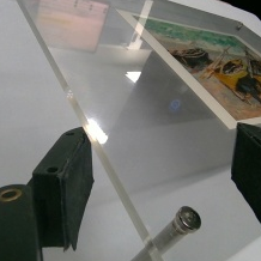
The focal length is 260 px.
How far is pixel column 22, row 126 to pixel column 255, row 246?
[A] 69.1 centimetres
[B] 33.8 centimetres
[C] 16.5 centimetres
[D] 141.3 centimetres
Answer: [C]
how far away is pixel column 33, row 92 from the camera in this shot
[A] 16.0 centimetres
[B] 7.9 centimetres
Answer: [A]
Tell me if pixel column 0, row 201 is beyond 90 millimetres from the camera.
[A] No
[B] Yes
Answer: [A]
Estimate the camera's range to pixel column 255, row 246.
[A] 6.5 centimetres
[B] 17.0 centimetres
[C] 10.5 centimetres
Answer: [B]
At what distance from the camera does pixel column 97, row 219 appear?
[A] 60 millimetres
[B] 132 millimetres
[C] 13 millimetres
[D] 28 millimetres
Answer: [B]
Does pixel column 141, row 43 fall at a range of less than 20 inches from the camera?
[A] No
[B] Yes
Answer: [B]
